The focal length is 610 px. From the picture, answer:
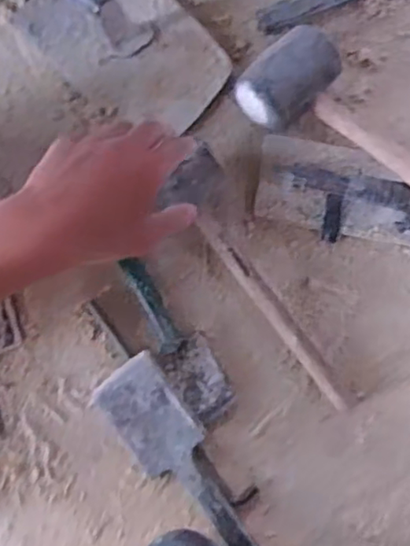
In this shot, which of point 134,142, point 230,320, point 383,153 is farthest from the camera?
point 230,320

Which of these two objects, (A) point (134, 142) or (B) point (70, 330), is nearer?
(A) point (134, 142)

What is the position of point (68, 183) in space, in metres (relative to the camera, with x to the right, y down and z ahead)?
(-0.086, -0.057, 0.391)

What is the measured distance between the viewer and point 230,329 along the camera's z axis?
1.953 feet

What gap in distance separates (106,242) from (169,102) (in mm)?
245

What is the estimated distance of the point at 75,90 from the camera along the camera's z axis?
63.4 cm

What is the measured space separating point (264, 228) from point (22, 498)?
0.32 m

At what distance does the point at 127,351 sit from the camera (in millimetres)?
594

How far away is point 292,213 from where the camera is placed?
596mm

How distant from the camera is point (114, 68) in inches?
24.72

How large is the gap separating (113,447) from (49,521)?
0.257 feet

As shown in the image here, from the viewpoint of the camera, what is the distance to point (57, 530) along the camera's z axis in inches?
22.87

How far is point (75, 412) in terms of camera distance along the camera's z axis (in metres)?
0.59

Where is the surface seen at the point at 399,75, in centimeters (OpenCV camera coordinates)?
(20.4, -20.7, 60.1)

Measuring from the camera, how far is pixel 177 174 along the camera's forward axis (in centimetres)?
55.2

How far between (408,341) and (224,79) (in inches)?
12.69

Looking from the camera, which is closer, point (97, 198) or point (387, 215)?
point (97, 198)

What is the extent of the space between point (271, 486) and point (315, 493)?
0.138ft

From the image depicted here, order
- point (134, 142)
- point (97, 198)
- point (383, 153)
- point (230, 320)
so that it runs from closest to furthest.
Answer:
point (97, 198)
point (134, 142)
point (383, 153)
point (230, 320)

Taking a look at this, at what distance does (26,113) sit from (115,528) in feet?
1.34

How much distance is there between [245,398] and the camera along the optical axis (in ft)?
1.93

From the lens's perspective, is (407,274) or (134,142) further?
(407,274)

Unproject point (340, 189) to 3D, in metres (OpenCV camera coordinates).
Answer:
(0.124, -0.076, 0.542)
